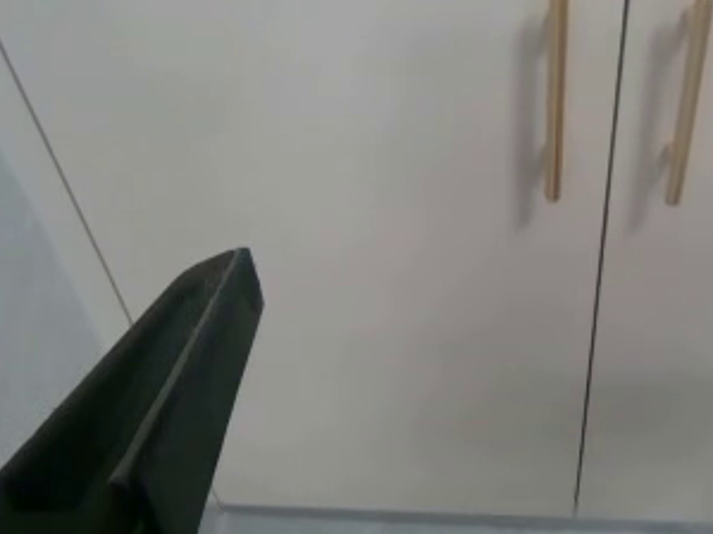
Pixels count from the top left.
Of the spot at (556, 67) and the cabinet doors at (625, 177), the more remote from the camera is the cabinet doors at (625, 177).
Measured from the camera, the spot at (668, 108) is 17.6 inches away.
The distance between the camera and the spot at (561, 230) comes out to 20.7 inches.
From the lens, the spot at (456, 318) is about 23.8 inches away.
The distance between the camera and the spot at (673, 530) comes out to 33.1 inches.
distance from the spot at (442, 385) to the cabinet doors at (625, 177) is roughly 10.2 inches
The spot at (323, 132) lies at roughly 20.1 inches from the camera.
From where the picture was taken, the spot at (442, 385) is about 26.1 inches away.
